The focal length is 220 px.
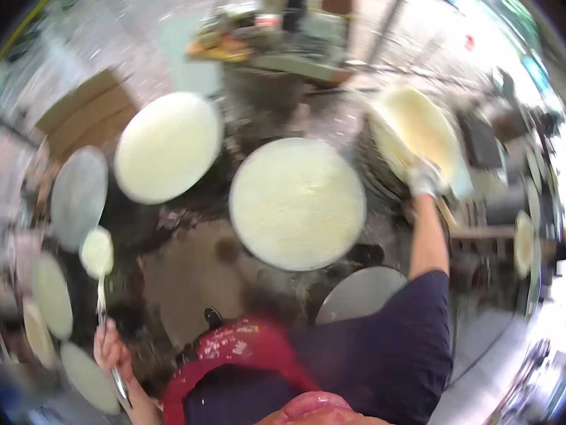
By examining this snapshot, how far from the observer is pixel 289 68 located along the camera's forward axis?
553mm

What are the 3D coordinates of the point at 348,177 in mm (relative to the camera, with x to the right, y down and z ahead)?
(201, -109, 642)

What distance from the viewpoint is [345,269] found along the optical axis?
0.70 metres

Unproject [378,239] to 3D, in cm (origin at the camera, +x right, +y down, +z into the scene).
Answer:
(66.8, 18.2, 141.7)

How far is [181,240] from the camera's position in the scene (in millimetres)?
1213

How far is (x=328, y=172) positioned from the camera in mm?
634

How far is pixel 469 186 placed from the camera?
98.5 centimetres

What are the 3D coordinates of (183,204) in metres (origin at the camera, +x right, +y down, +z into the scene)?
(-0.474, -0.045, 0.965)

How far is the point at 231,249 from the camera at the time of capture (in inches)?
49.18

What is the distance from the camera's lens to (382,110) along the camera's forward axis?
645 mm

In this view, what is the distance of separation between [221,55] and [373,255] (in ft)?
3.14

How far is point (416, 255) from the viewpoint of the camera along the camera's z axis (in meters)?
0.39

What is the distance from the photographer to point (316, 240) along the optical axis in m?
0.58

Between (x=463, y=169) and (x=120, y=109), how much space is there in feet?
7.64

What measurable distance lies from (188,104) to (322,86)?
4.108 feet

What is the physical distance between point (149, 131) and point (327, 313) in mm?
740
